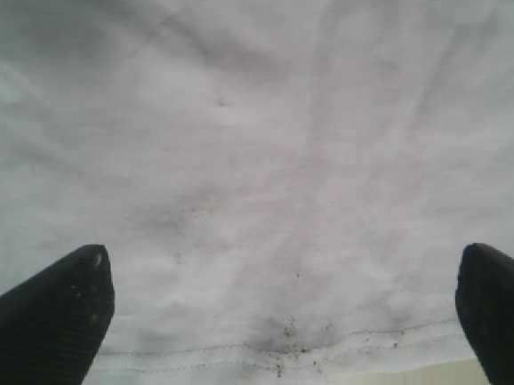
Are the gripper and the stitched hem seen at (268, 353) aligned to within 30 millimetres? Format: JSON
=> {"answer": false}
